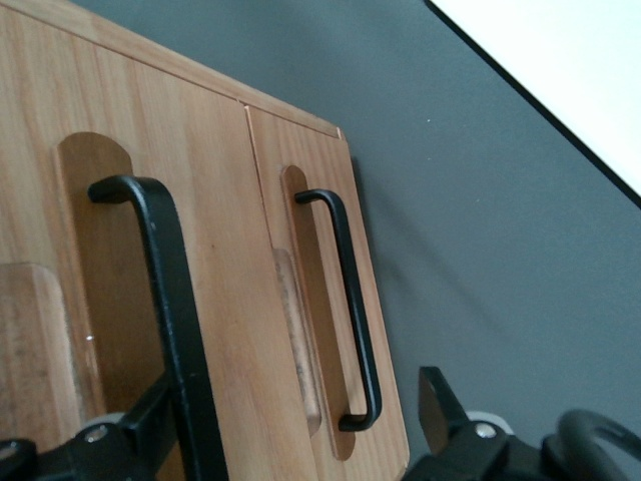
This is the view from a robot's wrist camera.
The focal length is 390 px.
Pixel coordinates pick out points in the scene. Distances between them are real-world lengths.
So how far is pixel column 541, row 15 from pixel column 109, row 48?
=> Roughly 31.3 cm
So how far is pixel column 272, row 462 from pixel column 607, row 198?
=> Roughly 30.2 cm
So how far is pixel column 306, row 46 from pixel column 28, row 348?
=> Roughly 38.5 cm
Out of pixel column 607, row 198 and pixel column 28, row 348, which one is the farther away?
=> Pixel column 607, row 198
